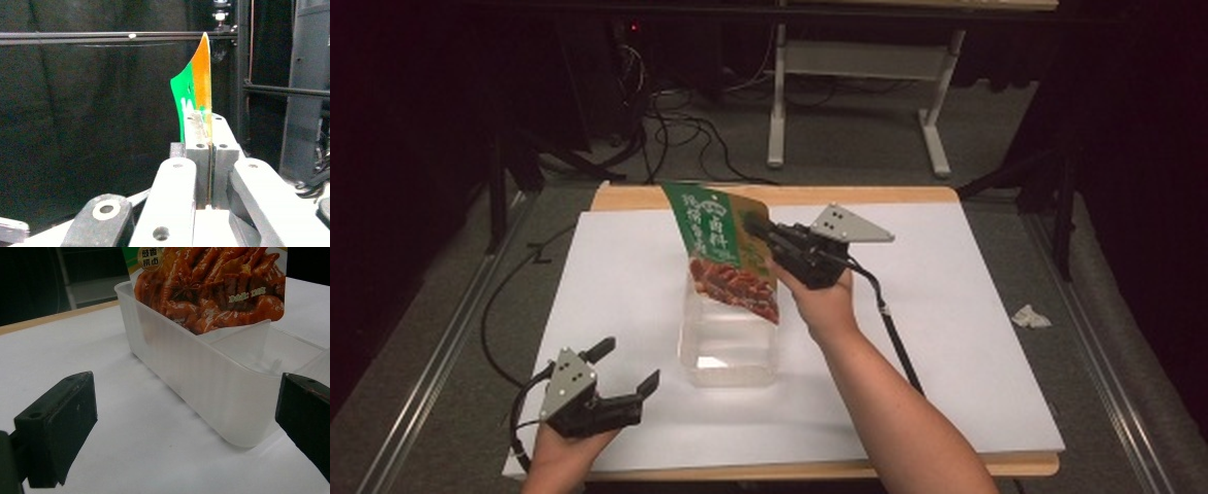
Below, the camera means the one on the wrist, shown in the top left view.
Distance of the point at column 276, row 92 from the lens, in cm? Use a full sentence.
The estimated depth of the point at column 276, row 92 from the camera is 113.0 cm.
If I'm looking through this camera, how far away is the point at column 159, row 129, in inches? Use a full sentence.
The point at column 159, row 129 has a depth from the camera of 49.6 in.
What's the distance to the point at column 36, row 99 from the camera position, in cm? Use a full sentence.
The z-distance from the camera to the point at column 36, row 99 is 98.9 cm.
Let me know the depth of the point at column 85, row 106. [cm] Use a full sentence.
From the viewpoint of this photo, the point at column 85, row 106 is 107.5 cm away.
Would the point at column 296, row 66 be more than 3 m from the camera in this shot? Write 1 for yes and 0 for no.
0
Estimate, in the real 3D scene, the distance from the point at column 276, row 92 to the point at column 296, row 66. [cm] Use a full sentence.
Measured in 3D, the distance from the point at column 276, row 92 to the point at column 296, row 66 is 31.0 cm.
